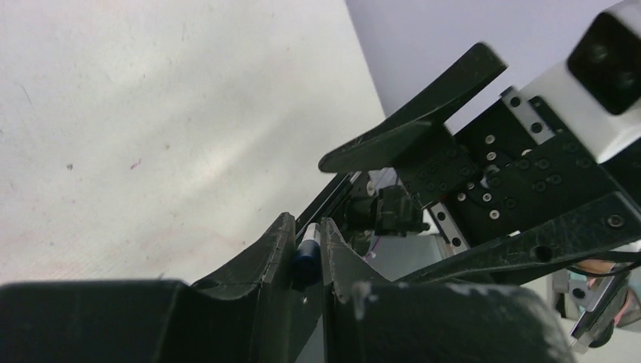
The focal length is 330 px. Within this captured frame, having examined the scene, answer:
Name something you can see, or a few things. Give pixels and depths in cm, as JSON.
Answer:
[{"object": "marker", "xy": [306, 253], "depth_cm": 11.3}]

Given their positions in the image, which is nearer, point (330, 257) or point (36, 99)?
point (330, 257)

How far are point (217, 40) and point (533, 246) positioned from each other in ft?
1.36

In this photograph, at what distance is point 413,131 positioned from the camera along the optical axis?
200 millimetres

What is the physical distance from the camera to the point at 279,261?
0.10 metres

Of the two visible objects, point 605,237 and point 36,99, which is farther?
point 36,99

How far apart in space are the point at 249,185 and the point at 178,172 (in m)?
0.10

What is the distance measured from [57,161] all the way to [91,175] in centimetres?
2.8

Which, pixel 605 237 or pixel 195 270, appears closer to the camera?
pixel 605 237

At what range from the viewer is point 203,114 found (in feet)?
1.31

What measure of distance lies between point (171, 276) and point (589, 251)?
0.36 m

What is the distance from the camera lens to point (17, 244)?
265 millimetres

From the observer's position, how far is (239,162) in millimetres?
438

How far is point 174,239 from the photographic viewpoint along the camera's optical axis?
36.5 cm

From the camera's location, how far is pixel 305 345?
51.1cm

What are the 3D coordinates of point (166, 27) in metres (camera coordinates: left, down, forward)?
(0.173, -0.180, 0.369)

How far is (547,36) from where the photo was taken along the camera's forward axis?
0.56 meters

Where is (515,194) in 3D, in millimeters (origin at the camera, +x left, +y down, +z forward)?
(-114, 5, 189)
